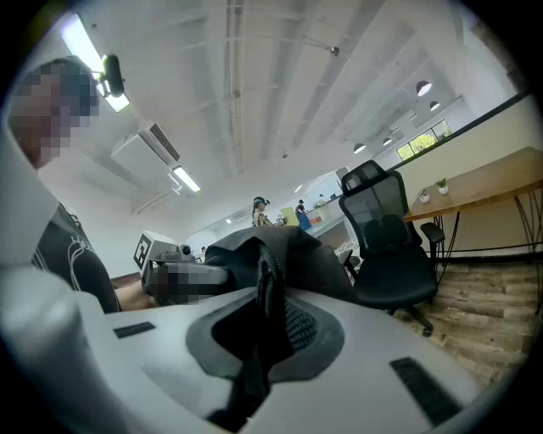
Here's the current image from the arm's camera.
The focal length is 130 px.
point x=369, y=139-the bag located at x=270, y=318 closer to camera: bag located at x=270, y=318
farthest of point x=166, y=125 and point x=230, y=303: point x=166, y=125
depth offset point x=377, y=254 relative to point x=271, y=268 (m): 0.703
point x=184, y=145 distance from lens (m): 2.100
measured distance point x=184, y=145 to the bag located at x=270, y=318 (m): 3.113
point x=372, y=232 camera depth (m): 0.845
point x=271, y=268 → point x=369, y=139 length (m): 6.992
